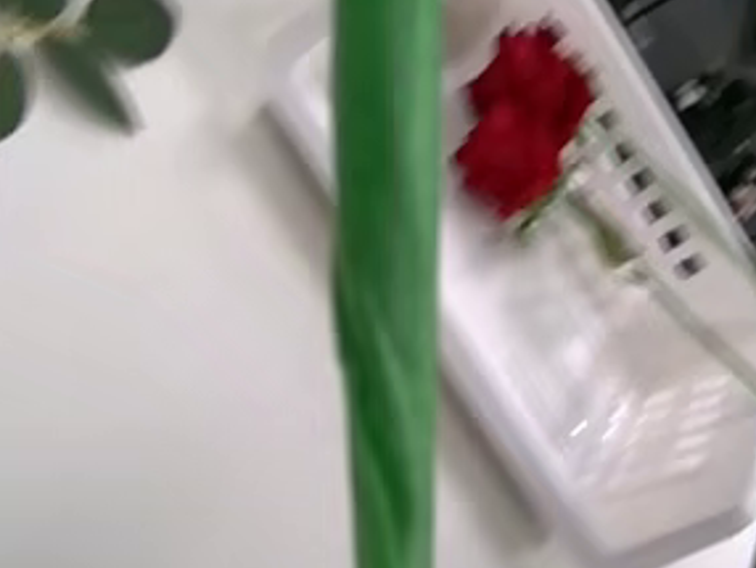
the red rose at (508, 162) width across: 6.2cm
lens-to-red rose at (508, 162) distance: 66.1cm
